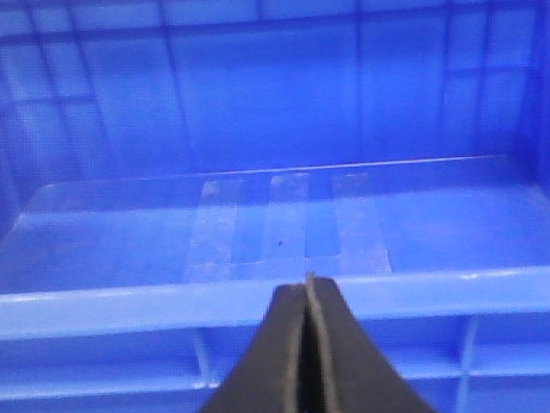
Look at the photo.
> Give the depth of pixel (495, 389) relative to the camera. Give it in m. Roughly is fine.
Looks like 0.16 m.
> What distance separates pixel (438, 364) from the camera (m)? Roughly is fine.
Close to 0.16 m.
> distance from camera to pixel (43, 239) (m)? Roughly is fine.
Approximately 0.43 m.
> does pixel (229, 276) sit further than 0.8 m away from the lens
no
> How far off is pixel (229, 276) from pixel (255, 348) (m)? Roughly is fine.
About 0.29 m, straight-line.
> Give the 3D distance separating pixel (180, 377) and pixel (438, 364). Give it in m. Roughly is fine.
Looks like 0.07 m.
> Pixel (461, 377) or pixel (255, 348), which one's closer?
Pixel (255, 348) is nearer.
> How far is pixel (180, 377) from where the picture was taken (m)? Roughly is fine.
About 0.16 m from the camera.
